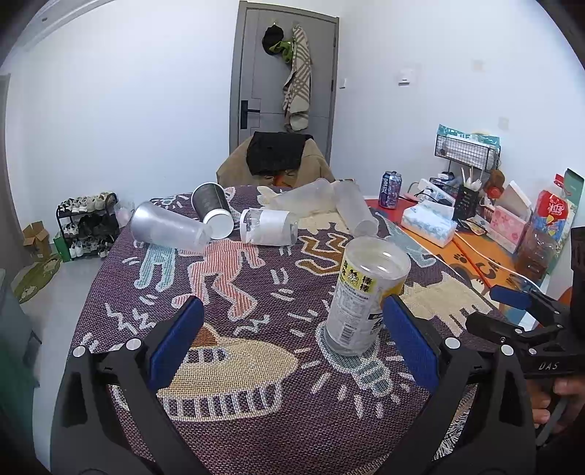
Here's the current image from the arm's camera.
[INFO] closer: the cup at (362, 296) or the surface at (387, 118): The cup at (362, 296).
